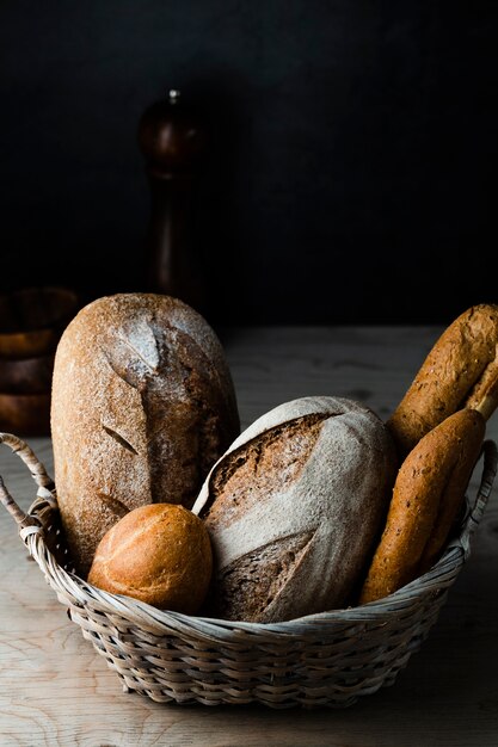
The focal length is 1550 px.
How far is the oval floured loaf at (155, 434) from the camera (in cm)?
105.0
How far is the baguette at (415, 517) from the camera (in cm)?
94.8
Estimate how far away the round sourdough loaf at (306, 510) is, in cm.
95.7
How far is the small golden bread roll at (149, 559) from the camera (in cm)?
92.9
